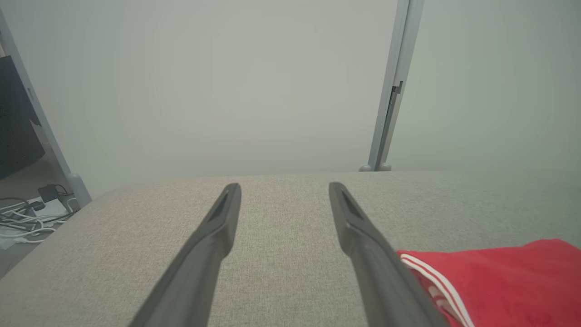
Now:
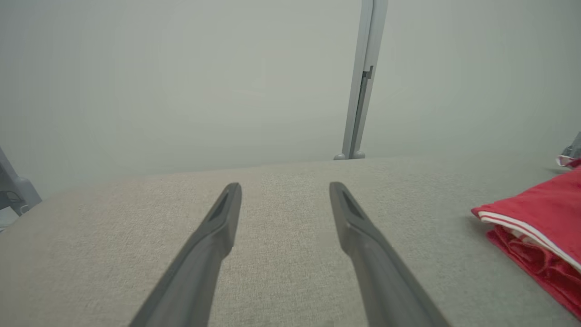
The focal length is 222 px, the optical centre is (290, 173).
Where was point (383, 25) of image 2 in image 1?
[414, 43]
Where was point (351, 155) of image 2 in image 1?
[377, 167]
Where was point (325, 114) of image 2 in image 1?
[353, 126]
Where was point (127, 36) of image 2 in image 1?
[177, 52]
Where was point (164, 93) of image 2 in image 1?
[205, 103]
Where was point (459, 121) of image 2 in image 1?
[489, 138]
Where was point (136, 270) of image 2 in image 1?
hidden
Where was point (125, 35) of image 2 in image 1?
[175, 51]
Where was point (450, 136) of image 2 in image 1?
[480, 152]
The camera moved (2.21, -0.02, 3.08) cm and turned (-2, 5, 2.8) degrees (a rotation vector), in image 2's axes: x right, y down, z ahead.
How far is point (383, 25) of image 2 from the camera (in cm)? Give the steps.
Same point in image 1: (414, 43)
Lens distortion: small
With the camera's turn undone = (414, 43) rotated by (2, -5, -2.8) degrees = (386, 33)
Parallax in y = 33 − 25 = 8 px, too small to triangulate
Depth ≈ 57.4 cm
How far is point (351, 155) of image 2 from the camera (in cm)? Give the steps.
Same point in image 1: (377, 167)
Lens distortion: small
With the camera's turn undone = (377, 167) rotated by (2, -5, -2.8) degrees = (355, 156)
Parallax in x = 355 − 351 = 4 px, too small to triangulate
Depth ≈ 75.8 cm
